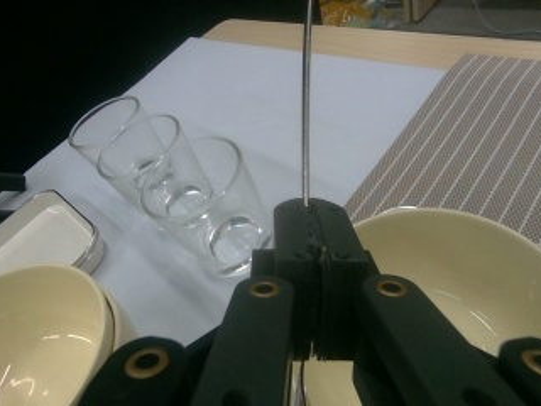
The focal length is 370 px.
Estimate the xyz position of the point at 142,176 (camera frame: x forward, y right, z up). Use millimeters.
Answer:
(268, -93, 19)

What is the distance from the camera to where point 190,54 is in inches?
22.65

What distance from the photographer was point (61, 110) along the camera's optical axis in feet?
1.877

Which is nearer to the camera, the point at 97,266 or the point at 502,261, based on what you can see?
the point at 502,261

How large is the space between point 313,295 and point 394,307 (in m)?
0.021

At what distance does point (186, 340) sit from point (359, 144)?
0.217 metres

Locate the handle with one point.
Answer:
[305, 102]

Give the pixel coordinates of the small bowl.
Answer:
(462,271)

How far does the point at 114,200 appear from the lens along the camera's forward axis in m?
0.399

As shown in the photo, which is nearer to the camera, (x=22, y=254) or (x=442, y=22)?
(x=22, y=254)

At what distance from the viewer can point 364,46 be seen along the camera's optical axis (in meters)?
0.463

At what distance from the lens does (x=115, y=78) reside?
611 millimetres

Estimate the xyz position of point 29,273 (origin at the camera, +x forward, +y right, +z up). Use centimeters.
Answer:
(23.5, -15.5, -4.5)

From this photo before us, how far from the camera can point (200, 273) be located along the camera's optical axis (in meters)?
0.297

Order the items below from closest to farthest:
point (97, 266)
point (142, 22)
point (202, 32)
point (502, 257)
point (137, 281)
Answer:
point (502, 257) < point (137, 281) < point (97, 266) < point (142, 22) < point (202, 32)

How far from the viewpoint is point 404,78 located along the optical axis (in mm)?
370

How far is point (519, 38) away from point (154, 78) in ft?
4.920

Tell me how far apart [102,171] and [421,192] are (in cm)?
24.4

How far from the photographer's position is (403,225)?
193 millimetres
